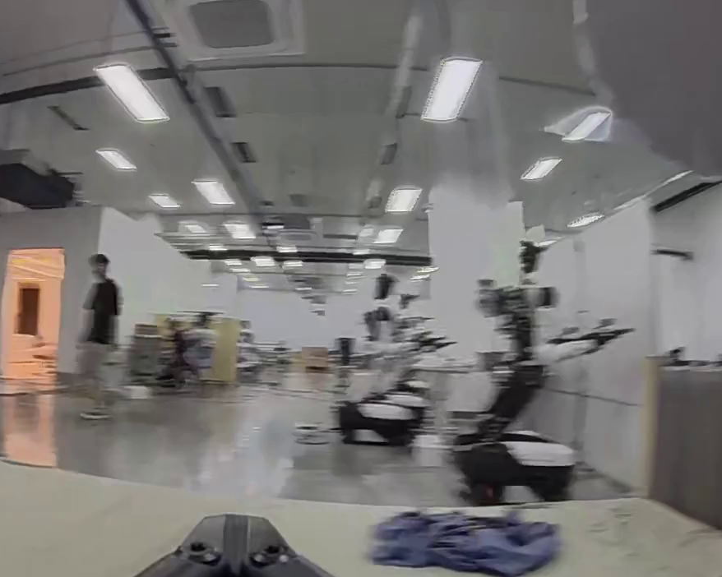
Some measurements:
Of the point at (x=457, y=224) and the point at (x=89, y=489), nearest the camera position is the point at (x=89, y=489).
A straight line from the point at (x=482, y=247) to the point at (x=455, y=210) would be 64 centimeters long.
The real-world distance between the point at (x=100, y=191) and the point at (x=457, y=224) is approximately 569 centimeters.
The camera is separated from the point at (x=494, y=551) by 70 centimeters.
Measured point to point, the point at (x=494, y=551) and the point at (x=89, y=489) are 85 centimeters apart.
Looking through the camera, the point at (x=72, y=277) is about 634 centimeters away.
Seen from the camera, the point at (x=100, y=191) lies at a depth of 686 centimeters.
